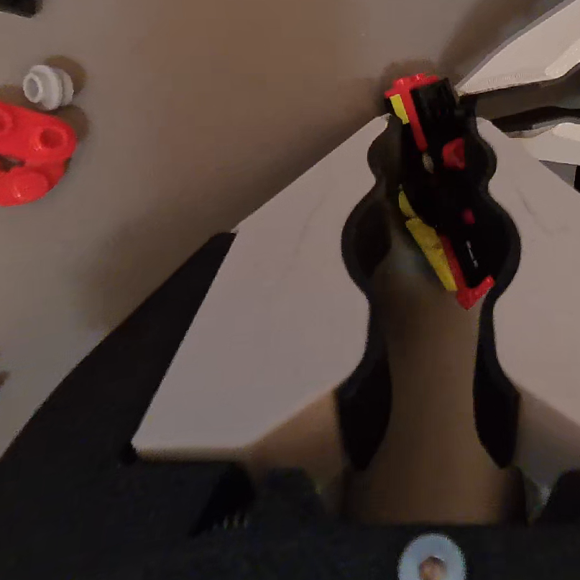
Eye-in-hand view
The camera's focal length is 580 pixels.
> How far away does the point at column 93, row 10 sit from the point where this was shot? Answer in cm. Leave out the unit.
11.5
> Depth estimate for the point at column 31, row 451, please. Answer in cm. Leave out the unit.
7.7
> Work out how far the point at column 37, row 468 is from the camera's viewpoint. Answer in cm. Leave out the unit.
7.6
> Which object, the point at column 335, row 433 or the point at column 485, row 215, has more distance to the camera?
point at column 485, row 215
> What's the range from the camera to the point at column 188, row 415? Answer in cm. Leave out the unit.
7.6
